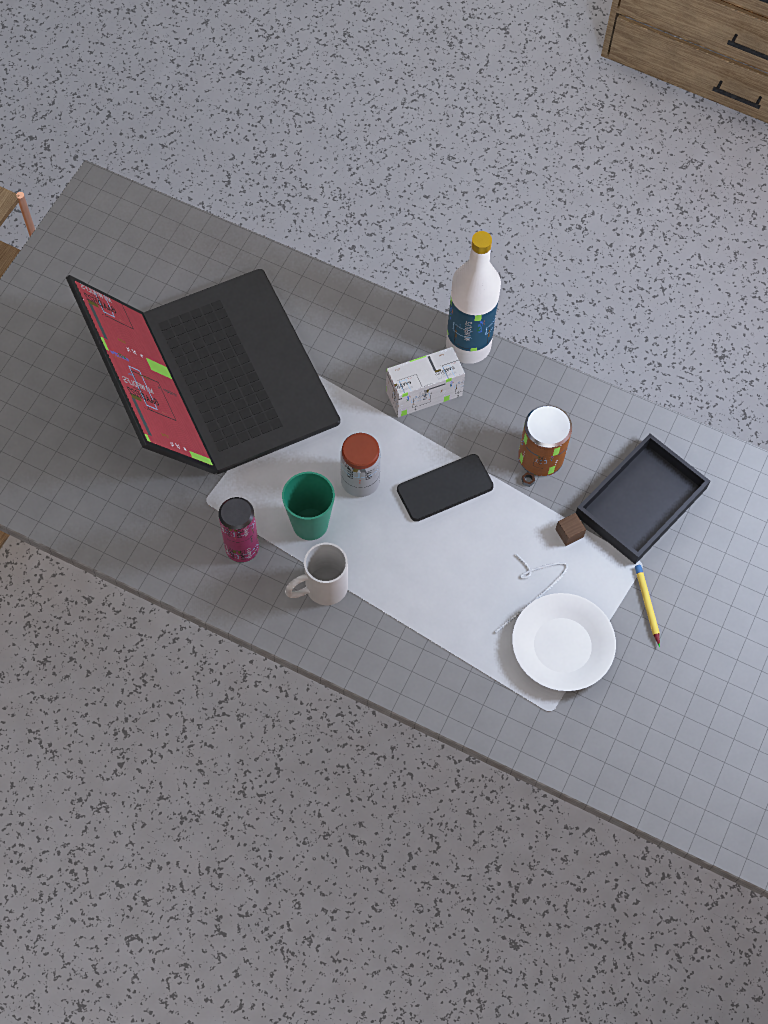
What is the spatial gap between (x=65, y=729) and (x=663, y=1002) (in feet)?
4.363

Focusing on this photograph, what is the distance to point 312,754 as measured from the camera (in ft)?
10.394

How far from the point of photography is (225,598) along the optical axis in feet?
7.684

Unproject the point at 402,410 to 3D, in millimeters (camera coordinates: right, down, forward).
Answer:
(30, -164, 2462)

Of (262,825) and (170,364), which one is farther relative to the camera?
(262,825)

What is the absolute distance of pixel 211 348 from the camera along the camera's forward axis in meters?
2.511

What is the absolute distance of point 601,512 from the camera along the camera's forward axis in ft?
7.903

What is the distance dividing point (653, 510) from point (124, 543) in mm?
836

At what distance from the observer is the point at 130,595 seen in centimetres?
330.9

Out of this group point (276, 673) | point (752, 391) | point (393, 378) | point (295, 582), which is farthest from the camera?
point (752, 391)

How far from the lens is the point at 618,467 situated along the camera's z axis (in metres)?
2.413

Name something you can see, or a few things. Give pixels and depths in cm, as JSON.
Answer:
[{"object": "phone", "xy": [445, 487], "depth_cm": 241.7}, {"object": "tray", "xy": [642, 498], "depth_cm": 242.0}]

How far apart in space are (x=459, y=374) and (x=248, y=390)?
1.135 feet

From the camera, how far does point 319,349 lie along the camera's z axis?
2.530 m

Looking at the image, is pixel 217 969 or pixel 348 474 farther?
pixel 217 969

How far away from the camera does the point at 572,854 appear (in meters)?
3.090

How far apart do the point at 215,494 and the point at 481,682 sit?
51.8cm

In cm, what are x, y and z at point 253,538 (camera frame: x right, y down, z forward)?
(-19.8, 4.0, 230.9)
